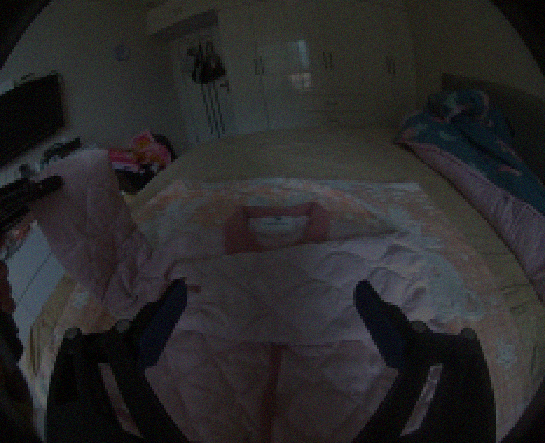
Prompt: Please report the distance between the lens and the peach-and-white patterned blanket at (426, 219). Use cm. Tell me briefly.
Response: I'd estimate 44.8 cm.

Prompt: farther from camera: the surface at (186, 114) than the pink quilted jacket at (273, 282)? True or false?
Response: True

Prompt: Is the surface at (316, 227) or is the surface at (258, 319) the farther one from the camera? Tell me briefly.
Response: That would be the surface at (316, 227).

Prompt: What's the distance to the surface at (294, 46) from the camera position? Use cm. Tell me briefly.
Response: 176.9 cm.

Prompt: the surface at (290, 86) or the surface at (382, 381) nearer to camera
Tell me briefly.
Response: The surface at (382, 381) is in front.

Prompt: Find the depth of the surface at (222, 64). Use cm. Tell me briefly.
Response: Estimated at 228.3 cm.

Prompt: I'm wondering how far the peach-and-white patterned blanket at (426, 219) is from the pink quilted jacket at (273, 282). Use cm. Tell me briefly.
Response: Somewhere around 44.9 cm.

